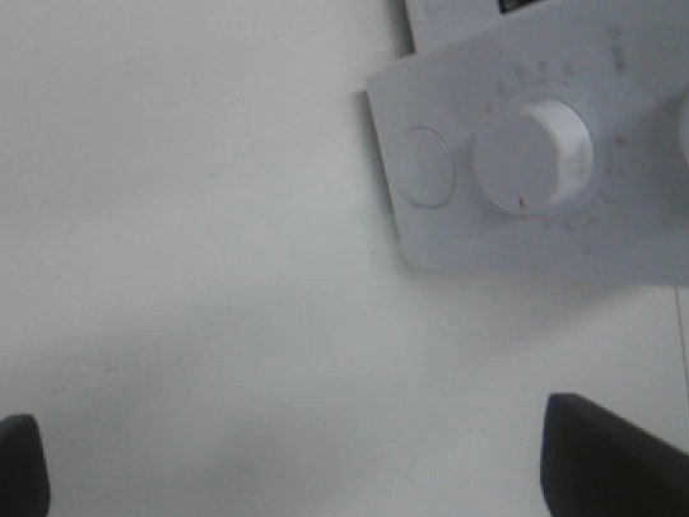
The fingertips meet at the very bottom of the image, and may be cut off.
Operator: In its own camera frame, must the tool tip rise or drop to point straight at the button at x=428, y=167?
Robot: Up
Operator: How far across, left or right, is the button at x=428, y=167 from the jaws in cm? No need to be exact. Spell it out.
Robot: Right by six centimetres
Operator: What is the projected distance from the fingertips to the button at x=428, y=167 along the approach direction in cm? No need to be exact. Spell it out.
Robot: Eighteen centimetres
